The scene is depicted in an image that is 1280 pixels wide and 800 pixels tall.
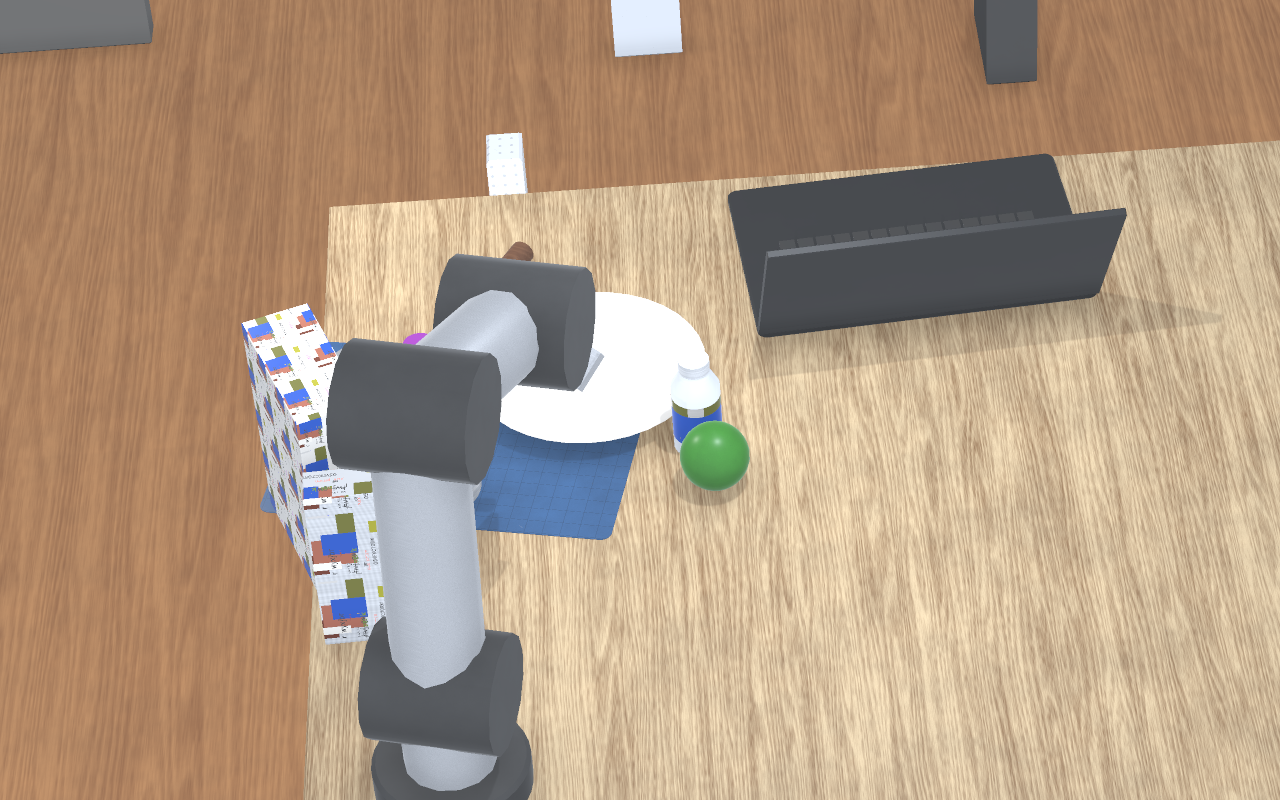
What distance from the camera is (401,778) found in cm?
326.8

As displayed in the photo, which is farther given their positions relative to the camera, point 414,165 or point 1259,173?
point 414,165

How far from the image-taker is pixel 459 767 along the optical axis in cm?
323.6

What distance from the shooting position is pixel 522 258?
12.592 ft

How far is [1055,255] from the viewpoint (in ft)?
11.944

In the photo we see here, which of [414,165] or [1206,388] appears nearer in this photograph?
[1206,388]

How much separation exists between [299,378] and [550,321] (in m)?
0.316

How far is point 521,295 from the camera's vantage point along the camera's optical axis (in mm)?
3197

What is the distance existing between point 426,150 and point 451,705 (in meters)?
2.383

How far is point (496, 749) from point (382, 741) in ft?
0.476

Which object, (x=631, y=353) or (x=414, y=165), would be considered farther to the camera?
(x=414, y=165)

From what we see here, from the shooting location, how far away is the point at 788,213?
3.884m

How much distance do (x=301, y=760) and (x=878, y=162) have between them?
136.9cm

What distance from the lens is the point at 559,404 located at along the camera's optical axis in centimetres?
368.4

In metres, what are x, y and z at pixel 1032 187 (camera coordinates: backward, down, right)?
(-3.892, -0.220, 0.407)

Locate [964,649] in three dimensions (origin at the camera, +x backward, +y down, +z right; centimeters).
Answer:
(-339.7, 22.6, 29.3)

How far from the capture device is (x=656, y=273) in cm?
384.0
